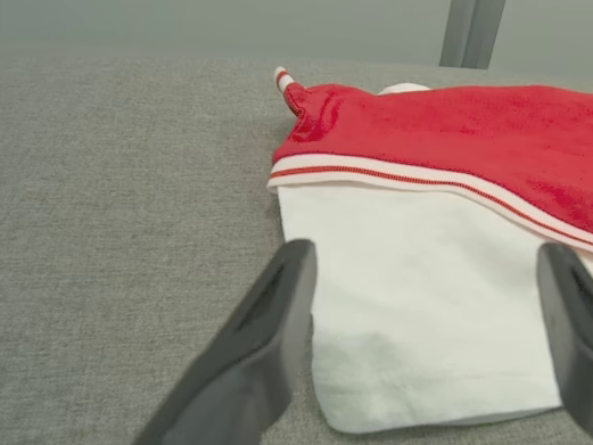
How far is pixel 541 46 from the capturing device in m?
0.703

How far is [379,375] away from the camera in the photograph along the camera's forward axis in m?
0.168

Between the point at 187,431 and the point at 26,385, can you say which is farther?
the point at 26,385

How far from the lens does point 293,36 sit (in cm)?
68.8

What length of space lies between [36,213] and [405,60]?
0.563m

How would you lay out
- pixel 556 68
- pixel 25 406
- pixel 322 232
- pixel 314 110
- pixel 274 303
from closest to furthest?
pixel 274 303
pixel 25 406
pixel 322 232
pixel 314 110
pixel 556 68

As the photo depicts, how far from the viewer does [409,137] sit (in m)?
0.256

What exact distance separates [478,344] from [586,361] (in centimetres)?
10.9

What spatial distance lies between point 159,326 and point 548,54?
0.694m

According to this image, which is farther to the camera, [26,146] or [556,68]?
[556,68]

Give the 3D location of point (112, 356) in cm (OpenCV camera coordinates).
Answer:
(-5.7, 4.3, 18.9)

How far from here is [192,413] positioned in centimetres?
7.2

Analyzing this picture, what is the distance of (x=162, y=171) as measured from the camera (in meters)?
0.265

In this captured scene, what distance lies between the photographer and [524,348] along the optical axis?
7.00 inches

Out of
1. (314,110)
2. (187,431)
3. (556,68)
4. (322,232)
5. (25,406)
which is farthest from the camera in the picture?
(556,68)

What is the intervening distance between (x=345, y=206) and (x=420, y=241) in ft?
0.107

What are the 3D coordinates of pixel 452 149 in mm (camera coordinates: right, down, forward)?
(70, -33, 244)

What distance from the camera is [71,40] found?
68.7 cm

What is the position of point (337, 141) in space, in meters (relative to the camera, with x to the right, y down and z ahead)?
(0.019, -0.036, 0.249)

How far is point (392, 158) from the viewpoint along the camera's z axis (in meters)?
0.232

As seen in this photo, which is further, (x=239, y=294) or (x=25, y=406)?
(x=239, y=294)

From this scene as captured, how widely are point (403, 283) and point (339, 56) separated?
1.838 ft

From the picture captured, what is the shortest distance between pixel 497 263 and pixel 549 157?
0.079m
